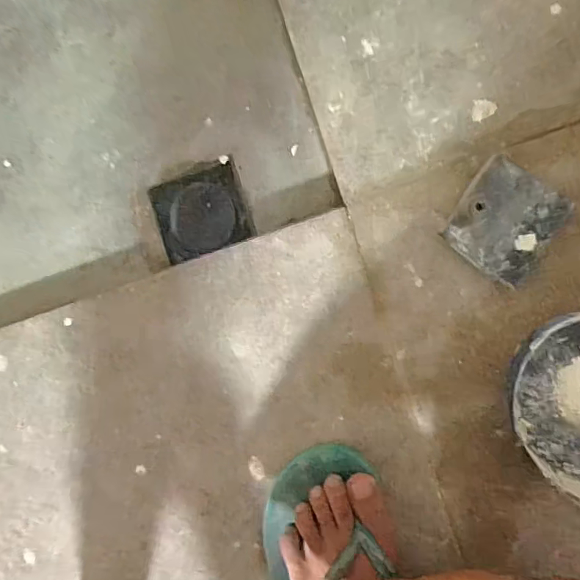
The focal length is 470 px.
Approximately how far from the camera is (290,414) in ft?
1.387

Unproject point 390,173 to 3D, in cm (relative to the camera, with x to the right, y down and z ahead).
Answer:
(8.5, -9.9, 39.6)

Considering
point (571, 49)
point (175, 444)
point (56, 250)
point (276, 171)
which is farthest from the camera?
point (56, 250)

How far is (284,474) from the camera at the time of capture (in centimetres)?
41.6

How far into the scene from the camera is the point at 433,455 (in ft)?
1.339

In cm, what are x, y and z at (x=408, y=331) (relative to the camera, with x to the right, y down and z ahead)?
(10.2, 3.6, 40.3)

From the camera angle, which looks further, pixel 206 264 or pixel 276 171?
pixel 276 171

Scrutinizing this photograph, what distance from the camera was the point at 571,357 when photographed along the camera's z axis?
37.9cm

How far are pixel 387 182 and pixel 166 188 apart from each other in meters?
0.257

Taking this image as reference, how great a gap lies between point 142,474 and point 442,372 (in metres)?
0.296

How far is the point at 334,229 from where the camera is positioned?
1.341ft

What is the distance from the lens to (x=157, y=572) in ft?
1.493

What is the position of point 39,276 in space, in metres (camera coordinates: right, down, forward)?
(-0.304, -0.017, 0.570)

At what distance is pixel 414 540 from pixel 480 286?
0.226 metres

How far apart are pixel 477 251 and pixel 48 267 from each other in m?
0.480

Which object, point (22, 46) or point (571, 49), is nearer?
point (571, 49)

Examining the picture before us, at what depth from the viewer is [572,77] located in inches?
14.48

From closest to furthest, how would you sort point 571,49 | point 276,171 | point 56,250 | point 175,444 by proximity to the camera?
point 571,49, point 175,444, point 276,171, point 56,250

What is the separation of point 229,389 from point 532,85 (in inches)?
14.13

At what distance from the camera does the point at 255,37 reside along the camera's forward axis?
1.641 feet

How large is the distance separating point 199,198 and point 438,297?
282 mm

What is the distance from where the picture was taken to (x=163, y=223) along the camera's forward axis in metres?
0.531

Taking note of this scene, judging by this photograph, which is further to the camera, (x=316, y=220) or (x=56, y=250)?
(x=56, y=250)
